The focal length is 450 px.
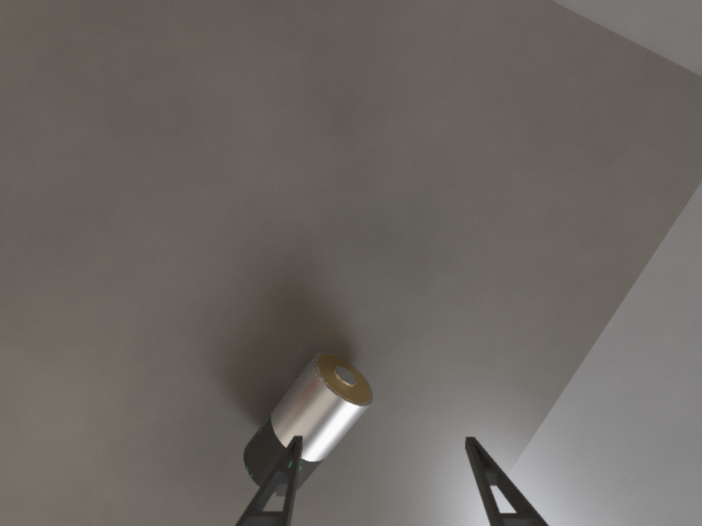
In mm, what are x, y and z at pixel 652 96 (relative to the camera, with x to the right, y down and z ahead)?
(122, -67, 183)

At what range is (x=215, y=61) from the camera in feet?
0.577

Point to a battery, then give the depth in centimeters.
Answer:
[309,415], 19.4 centimeters

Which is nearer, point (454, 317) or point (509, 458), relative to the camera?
point (454, 317)

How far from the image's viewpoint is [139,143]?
7.30 inches

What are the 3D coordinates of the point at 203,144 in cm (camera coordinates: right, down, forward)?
(-6.1, -4.9, 18.6)

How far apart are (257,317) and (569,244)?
0.147 meters

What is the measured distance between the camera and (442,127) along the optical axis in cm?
18.6

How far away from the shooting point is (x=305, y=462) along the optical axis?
201mm

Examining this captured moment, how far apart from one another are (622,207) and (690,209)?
31mm

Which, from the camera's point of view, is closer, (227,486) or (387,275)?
(387,275)

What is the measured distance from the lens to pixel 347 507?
0.827 ft

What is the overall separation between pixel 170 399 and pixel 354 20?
0.634 ft

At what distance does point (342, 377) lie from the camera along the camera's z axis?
201 millimetres

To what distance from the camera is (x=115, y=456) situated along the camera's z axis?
0.779 feet

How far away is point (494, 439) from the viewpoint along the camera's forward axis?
9.39 inches

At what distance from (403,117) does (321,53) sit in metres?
0.040

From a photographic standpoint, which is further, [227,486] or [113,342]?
[227,486]
